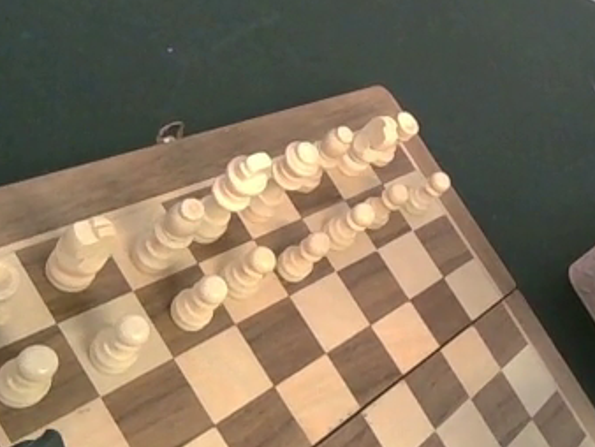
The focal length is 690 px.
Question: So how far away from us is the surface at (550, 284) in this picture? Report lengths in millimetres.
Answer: Approximately 445 millimetres.

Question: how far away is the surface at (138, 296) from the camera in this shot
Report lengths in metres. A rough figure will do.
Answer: The camera is 0.27 metres from the surface at (138, 296).

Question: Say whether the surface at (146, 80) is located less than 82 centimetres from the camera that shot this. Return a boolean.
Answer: true

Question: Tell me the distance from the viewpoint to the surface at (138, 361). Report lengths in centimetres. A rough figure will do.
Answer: Roughly 26 centimetres from the viewpoint.

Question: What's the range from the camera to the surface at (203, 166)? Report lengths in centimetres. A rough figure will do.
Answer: 31 centimetres or so.

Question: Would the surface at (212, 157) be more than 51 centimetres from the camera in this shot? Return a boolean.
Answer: false

